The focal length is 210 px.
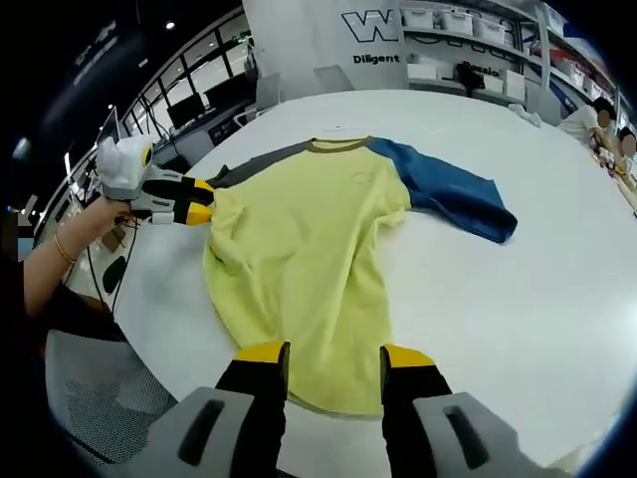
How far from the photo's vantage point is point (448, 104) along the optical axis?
1.752 feet

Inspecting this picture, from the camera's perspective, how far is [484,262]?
0.169m

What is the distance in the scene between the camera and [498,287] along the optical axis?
150 millimetres

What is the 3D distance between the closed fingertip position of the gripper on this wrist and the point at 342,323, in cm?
3.9

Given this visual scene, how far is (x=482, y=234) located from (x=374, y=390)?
0.190 meters

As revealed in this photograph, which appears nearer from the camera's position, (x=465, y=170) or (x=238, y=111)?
(x=465, y=170)

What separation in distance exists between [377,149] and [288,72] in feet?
7.923

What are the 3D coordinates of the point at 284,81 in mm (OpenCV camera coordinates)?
(-542, -1979, 1834)

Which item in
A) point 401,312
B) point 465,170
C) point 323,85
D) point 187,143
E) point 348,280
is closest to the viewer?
point 401,312

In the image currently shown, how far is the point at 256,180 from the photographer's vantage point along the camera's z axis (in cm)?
34.5

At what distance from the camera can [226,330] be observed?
0.179 meters

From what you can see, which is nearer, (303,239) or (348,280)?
(348,280)

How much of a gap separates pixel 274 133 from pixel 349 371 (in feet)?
1.968

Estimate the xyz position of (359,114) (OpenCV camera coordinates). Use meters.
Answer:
(0.084, -0.386, 0.504)

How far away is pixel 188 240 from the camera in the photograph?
0.287 metres

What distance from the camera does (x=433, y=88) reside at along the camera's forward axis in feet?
5.046

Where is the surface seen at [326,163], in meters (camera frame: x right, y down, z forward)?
(-0.005, -0.142, 0.329)

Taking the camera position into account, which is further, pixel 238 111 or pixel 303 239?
pixel 238 111

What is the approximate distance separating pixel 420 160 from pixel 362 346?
0.913ft

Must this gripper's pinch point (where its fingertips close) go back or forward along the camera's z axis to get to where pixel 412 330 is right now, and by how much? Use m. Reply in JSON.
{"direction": "forward", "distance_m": 0.022}

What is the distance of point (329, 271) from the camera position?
0.654ft

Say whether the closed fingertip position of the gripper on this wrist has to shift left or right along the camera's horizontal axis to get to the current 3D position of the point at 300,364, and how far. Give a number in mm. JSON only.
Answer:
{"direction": "left", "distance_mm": 35}

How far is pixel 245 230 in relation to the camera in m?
0.265

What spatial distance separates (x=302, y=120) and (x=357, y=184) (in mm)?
432

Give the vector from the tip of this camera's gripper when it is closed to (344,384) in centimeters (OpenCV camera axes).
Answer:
(0.0, 4.6, 0.5)

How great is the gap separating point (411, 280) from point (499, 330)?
97mm

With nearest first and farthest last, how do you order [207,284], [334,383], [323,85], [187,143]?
1. [334,383]
2. [207,284]
3. [323,85]
4. [187,143]
